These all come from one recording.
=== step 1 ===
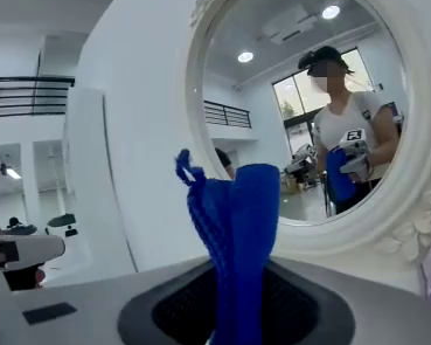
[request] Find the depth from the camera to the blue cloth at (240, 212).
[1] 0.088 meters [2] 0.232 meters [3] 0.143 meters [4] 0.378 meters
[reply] 1
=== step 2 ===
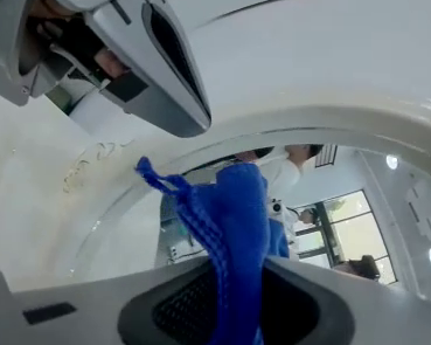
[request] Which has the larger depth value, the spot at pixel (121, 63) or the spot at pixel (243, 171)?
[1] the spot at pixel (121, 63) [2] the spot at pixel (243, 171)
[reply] 2
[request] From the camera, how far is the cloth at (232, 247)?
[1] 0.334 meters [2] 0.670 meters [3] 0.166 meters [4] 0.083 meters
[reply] 4
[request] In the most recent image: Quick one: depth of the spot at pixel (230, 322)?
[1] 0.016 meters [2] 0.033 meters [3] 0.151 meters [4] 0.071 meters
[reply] 4
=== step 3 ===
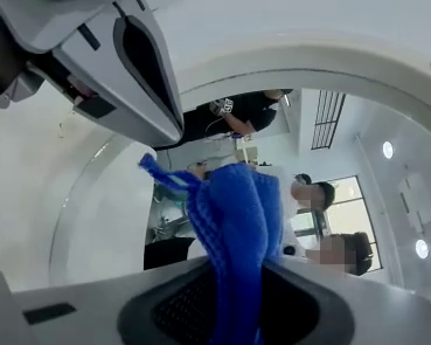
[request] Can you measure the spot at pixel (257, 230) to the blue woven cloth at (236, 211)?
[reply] 0.014 meters.
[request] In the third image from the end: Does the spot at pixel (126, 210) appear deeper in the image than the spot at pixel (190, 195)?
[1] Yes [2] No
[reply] 1
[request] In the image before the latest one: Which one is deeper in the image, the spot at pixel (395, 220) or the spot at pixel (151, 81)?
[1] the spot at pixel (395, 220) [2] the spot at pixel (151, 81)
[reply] 1
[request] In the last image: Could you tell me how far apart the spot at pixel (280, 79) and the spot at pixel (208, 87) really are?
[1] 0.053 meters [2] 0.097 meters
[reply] 2
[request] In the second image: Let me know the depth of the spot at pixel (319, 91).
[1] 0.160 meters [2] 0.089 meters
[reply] 1
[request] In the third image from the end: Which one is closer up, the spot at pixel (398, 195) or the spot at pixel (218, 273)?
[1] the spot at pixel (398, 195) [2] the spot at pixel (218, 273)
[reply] 2
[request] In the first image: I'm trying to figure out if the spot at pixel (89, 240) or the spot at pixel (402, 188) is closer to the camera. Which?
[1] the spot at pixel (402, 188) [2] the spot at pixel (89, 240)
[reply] 1
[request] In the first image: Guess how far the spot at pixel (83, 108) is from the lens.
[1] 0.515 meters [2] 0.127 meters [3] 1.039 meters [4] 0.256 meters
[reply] 3
